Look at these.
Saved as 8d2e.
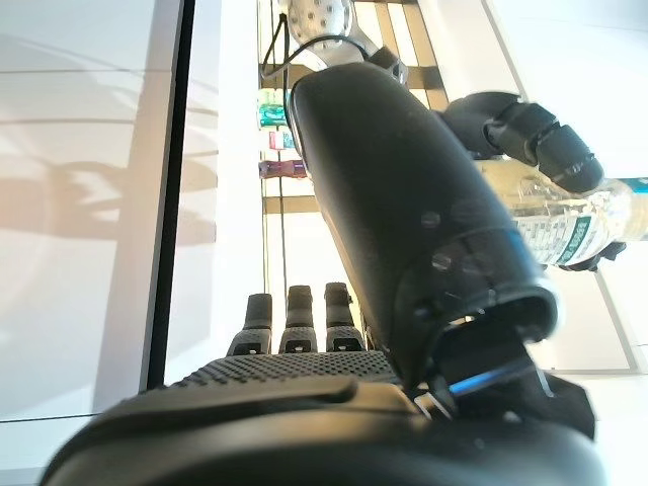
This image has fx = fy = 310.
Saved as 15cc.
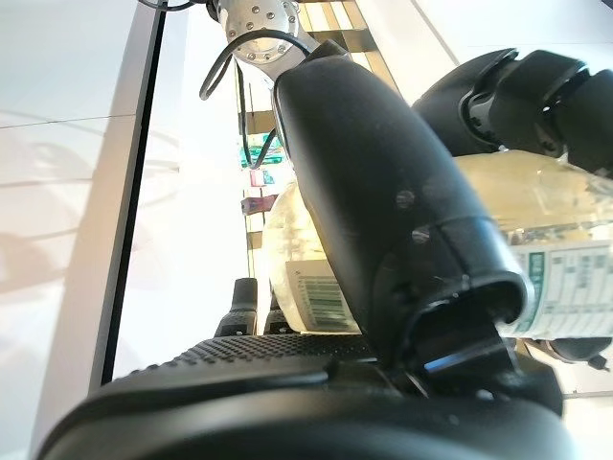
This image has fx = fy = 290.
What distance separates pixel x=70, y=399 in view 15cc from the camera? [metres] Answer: 0.241 m.
